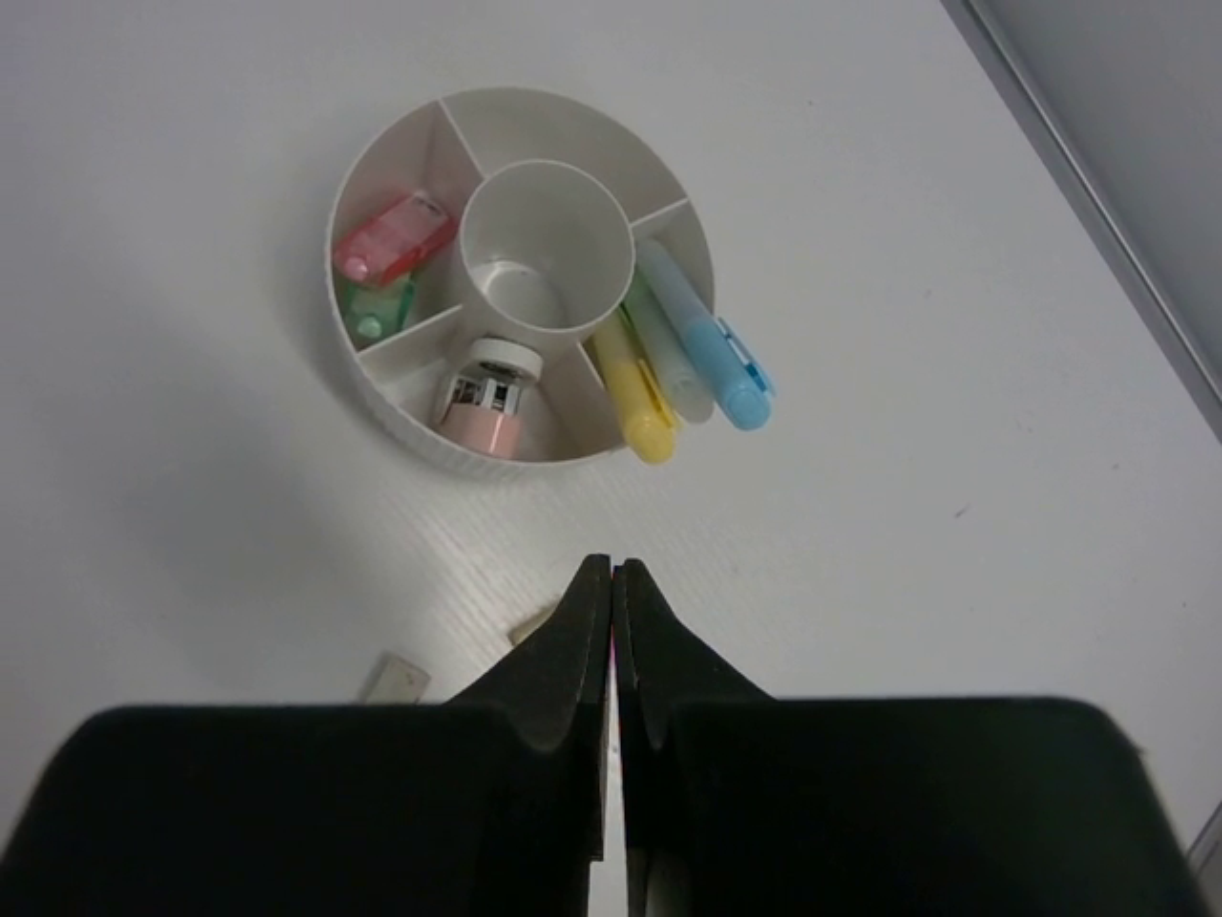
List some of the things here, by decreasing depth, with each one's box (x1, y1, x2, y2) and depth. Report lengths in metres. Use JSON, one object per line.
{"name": "small bottle", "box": [332, 191, 458, 288], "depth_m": 0.285}
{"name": "white round organizer", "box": [325, 88, 714, 480], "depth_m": 0.280}
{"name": "small bottle", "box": [435, 338, 542, 458], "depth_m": 0.266}
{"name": "small bottle", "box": [342, 275, 416, 350], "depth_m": 0.261}
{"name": "yellow highlighter", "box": [592, 309, 678, 464], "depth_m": 0.258}
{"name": "blue highlighter", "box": [638, 239, 775, 430], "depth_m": 0.246}

